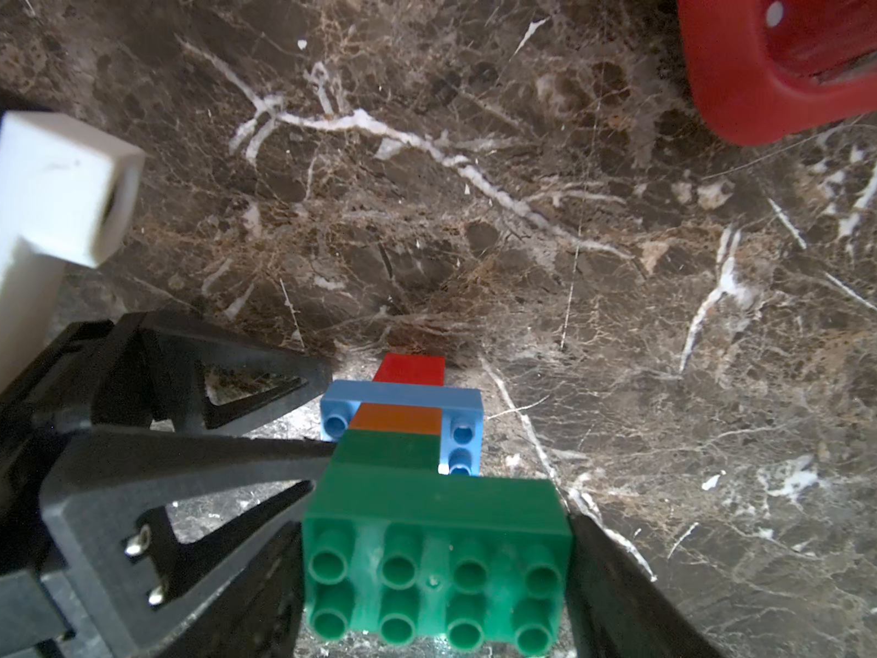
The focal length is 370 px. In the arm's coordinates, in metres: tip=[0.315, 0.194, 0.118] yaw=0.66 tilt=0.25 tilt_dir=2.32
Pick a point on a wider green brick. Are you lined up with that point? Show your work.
Wider green brick: pixel (437, 564)
Where the gripper would land: (440, 537)
Error right in the image ≈ 0.000 m
Error up in the image ≈ 0.001 m
Image right, in the arm's axes = (cos(yaw), sin(yaw)) = (cos(0.66), sin(0.66)) = (0.790, 0.613)
Image up, in the arm's axes = (-sin(yaw), cos(yaw)) = (-0.613, 0.790)
Move = error right × image right + error up × image up = 0.000 × (0.790, 0.613) + 0.001 × (-0.613, 0.790) = (-0.001, 0.001) m
New position = tip + move = (0.315, 0.194) + (-0.001, 0.001) = (0.314, 0.195) m
Length of the move = √((-0.001)² + 0.001²) = 0.001 m
Lined up (within 0.02 m)? 0.001 < 0.02, so yes
